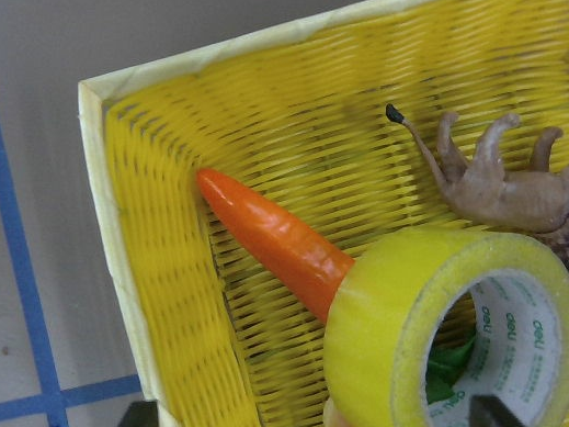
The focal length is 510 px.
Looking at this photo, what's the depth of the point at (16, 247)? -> About 0.269 meters from the camera.
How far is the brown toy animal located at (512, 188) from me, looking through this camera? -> That's 0.245 meters.
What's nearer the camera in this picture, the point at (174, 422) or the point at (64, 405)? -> The point at (174, 422) sits closer.
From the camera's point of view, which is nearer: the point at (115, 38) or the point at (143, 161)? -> It looks like the point at (143, 161) is nearer.
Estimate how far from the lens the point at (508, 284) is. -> Estimated at 0.232 meters.
